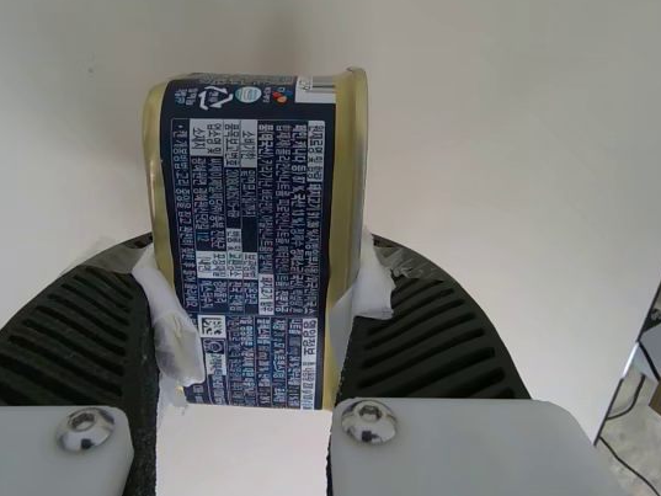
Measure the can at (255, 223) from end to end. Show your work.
True size ≈ 7.6 cm
Edge pixels: (255, 75), (255, 405)
Apparent size = 405 − 75 = 330 px
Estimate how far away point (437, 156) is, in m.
0.191
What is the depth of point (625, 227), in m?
0.210
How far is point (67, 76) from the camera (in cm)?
17.2
